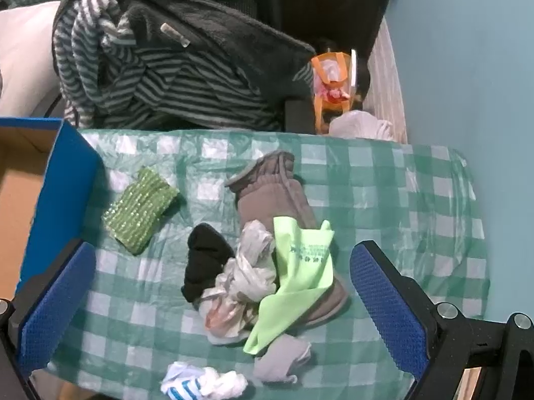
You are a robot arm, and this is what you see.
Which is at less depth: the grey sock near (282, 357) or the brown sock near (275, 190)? The grey sock, I think.
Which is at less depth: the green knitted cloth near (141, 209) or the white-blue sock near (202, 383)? The white-blue sock, I think.
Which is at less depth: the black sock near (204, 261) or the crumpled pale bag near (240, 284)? The crumpled pale bag, I think.
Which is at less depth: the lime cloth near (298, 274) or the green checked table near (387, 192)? The lime cloth, I think.
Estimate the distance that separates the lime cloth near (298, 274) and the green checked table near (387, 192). The distance is about 18.5 cm.
